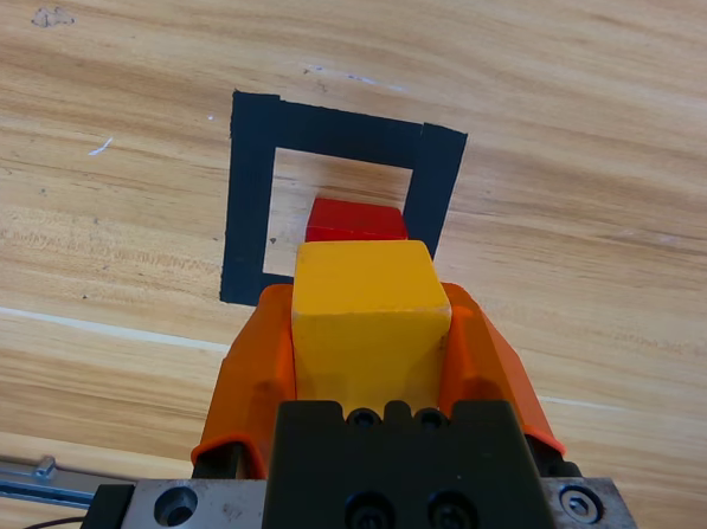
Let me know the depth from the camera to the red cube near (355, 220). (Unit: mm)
192 mm.
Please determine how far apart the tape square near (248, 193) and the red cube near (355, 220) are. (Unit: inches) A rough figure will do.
2 in.
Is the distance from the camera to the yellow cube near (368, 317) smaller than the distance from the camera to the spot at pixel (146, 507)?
No.
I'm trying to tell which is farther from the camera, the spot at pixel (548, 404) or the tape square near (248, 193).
The spot at pixel (548, 404).
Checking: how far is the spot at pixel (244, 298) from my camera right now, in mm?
238 mm.
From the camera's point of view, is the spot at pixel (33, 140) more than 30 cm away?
No.
